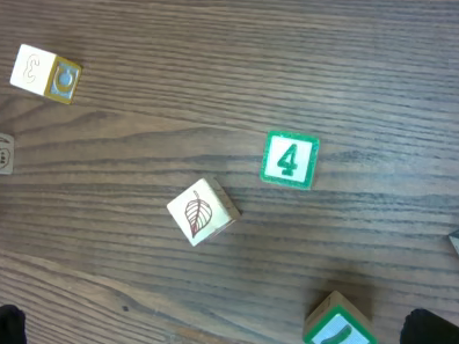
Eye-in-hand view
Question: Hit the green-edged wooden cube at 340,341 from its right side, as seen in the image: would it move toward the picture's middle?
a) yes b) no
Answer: a)

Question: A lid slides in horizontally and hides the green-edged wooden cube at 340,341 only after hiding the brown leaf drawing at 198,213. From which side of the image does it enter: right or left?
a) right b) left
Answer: b)

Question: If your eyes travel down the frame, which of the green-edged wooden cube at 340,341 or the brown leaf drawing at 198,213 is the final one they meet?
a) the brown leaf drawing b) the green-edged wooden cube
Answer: b)

